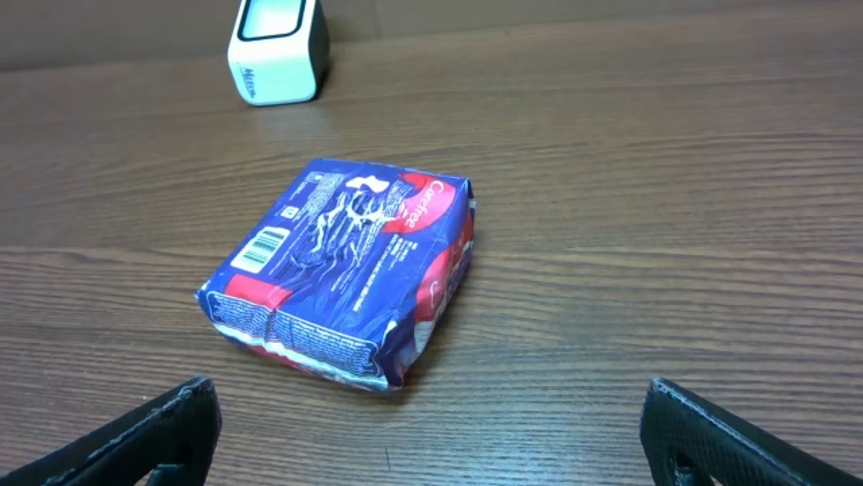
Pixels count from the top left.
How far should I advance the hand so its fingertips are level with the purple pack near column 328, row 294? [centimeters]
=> approx. 11.3 centimeters
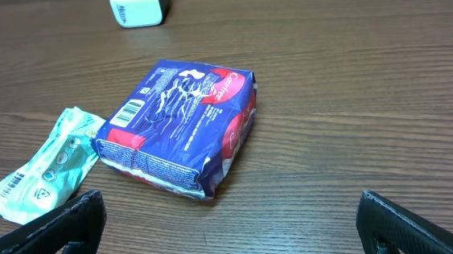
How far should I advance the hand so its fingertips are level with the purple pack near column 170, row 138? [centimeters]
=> approx. 11.5 centimeters
